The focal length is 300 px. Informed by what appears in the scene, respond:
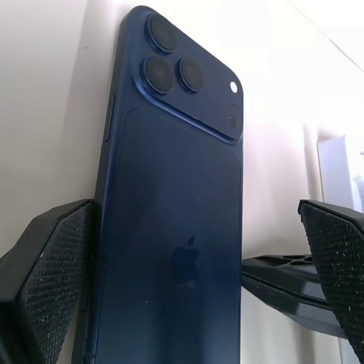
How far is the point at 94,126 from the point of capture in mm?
110

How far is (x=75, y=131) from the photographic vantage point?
10.4 centimetres

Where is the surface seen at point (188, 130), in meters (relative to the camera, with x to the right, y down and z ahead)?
(0.003, -0.022, 0.125)

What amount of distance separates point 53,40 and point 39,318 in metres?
0.09

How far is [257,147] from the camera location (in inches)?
7.13

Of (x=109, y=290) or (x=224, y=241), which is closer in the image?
(x=109, y=290)

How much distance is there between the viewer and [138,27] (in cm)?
11.3

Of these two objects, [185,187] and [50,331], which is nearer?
[50,331]

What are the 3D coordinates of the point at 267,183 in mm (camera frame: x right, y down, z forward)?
(51, 1, 181)

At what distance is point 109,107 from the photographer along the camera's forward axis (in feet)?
0.34

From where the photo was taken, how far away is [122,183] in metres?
0.10

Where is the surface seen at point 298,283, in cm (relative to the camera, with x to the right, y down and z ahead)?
(5.2, 4.5, 13.4)

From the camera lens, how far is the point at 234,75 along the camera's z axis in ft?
0.52

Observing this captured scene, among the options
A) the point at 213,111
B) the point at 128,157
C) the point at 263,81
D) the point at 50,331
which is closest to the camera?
the point at 50,331

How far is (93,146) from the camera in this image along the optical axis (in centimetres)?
10.8

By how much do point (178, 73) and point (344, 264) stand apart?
9.2cm

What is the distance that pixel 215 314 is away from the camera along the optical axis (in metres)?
0.12

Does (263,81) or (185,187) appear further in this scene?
(263,81)

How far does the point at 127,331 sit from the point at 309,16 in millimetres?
281

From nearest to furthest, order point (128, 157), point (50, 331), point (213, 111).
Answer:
point (50, 331) → point (128, 157) → point (213, 111)

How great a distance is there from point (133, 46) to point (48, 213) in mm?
69

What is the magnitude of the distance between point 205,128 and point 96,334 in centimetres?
9.1

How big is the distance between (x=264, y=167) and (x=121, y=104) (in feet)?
0.36
